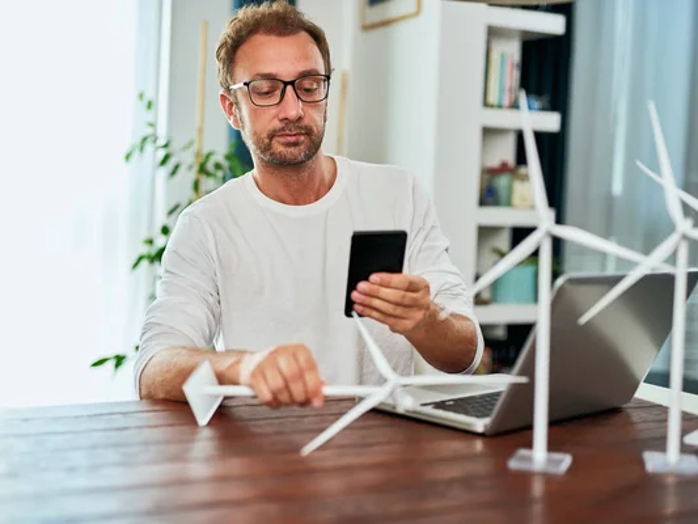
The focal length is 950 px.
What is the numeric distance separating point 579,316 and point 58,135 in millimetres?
2914

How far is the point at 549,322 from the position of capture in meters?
1.18

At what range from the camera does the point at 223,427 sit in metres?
1.38

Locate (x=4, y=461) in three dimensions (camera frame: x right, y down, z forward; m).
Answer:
(-0.42, 0.24, 1.16)

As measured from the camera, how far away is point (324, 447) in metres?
1.29

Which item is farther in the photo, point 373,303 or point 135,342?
point 135,342

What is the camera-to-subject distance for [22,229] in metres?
3.72

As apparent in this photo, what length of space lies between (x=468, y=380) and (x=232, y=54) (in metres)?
1.35

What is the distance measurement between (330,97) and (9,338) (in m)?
1.77

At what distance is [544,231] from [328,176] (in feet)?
3.93

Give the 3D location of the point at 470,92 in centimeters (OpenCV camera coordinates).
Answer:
(51, -70, 395)

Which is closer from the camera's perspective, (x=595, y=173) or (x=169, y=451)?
(x=169, y=451)

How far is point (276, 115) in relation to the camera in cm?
216

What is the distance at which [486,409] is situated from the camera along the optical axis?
1.49 metres

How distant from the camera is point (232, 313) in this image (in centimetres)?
217

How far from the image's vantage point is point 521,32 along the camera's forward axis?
415 cm

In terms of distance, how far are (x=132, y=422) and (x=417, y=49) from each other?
291cm

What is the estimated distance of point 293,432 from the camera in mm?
1364

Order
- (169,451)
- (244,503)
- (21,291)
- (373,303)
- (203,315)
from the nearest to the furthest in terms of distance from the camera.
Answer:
(244,503) → (169,451) → (373,303) → (203,315) → (21,291)

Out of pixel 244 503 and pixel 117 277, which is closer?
pixel 244 503

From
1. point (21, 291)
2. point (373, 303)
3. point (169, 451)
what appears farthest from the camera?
point (21, 291)

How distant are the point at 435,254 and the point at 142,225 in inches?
78.8

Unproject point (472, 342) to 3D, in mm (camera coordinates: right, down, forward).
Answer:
(258, 169, 1994)
